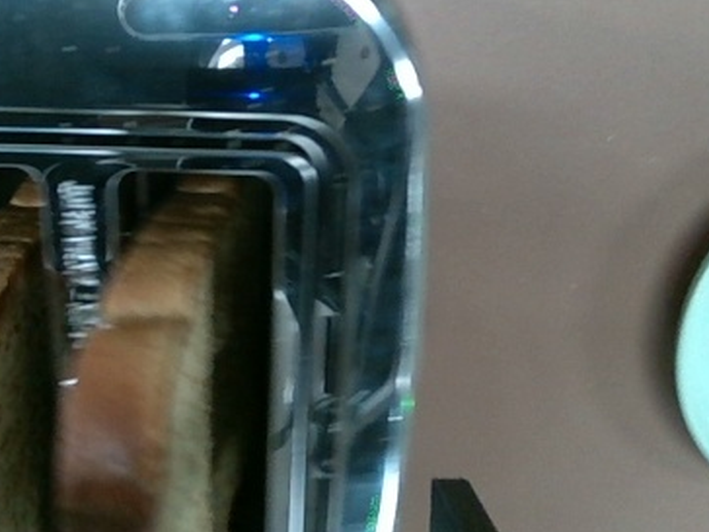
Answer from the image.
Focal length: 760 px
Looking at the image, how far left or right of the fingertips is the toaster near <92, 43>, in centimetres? 2.3 centimetres to the left.
